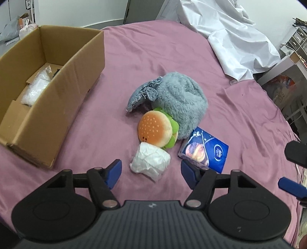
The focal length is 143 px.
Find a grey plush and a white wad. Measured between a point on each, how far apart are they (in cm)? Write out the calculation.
Grey plush: at (182, 101), depth ≈ 17.0 cm
White wad: at (150, 162), depth ≈ 15.1 cm
Offset across the image ≈ 7.9 cm
Depth offset = 17.0 − 15.1 = 1.9 cm
Total distance = √(offset across the image² + depth offset²) = √(7.9² + 1.9²) = 8.1 cm
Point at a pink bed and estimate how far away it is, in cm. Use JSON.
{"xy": [239, 115], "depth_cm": 27.9}
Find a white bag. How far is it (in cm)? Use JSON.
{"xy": [35, 88], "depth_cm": 15.7}
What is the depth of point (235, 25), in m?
0.469
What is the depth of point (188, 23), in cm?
45.8
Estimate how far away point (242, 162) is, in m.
0.216
